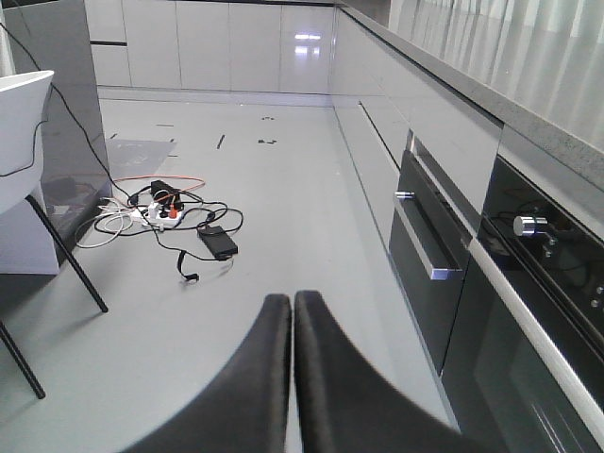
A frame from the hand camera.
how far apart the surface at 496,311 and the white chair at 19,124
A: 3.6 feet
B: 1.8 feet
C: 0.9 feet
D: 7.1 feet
A
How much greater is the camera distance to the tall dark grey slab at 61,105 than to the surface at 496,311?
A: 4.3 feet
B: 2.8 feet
B
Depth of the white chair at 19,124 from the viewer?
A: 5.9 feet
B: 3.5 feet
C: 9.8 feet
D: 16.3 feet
B
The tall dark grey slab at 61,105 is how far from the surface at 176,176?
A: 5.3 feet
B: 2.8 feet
B
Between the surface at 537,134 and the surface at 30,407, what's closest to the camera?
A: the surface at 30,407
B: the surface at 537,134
B
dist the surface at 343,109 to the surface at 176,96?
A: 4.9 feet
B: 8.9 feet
A
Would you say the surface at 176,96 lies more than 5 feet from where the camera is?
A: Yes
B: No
A
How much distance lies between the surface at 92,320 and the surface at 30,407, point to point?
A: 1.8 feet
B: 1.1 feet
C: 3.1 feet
B
